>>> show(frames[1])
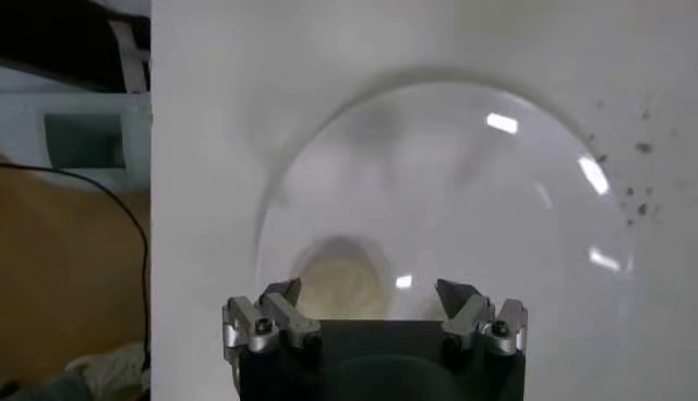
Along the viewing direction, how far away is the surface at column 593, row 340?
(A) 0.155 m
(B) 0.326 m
B

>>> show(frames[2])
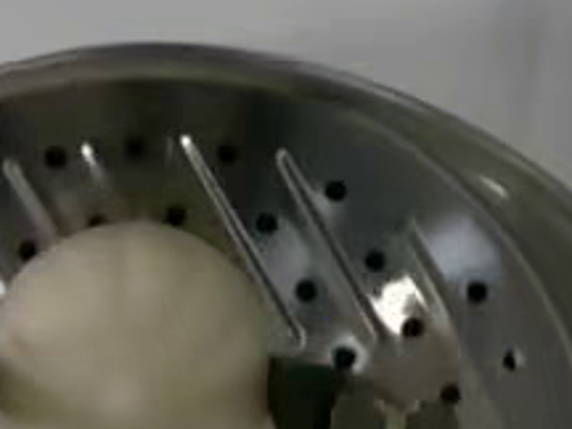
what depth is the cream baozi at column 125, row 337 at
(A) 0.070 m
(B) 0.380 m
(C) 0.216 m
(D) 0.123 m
C

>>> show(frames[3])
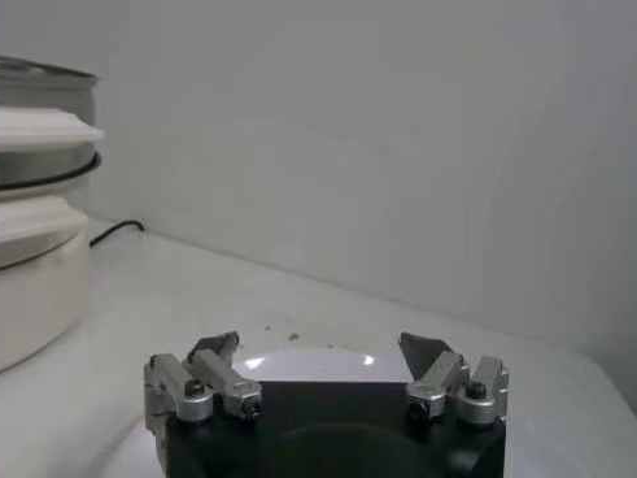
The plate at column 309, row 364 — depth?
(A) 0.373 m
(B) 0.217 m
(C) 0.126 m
A

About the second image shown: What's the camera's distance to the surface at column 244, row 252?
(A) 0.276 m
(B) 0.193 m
A

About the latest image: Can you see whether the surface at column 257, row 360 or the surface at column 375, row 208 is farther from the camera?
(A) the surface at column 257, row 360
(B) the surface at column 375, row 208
B

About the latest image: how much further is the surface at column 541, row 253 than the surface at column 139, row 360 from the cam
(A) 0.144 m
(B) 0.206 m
A

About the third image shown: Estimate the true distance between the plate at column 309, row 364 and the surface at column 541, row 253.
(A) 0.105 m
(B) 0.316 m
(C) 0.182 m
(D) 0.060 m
B

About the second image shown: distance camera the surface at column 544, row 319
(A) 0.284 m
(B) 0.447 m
A

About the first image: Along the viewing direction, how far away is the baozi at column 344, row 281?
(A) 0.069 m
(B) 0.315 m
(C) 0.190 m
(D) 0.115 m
B

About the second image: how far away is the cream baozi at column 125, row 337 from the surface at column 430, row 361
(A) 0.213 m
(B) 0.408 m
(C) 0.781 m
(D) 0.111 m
D

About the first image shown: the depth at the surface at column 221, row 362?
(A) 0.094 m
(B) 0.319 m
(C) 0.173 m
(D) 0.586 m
B

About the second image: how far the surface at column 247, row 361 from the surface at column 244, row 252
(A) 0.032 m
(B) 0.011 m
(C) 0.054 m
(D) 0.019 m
C

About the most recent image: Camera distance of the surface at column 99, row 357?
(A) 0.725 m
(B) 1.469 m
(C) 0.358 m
C

